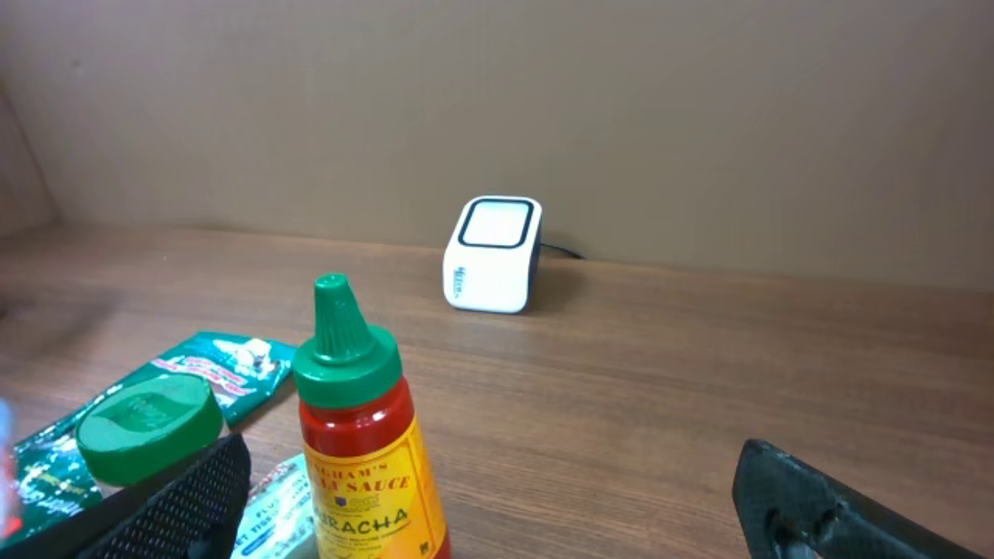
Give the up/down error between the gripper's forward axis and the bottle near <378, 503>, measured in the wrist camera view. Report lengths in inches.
down by 3.6
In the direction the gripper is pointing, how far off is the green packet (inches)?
11.1
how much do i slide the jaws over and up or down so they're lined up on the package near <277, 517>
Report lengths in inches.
left by 4.5, down by 6.0
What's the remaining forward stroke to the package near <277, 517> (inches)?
4.5
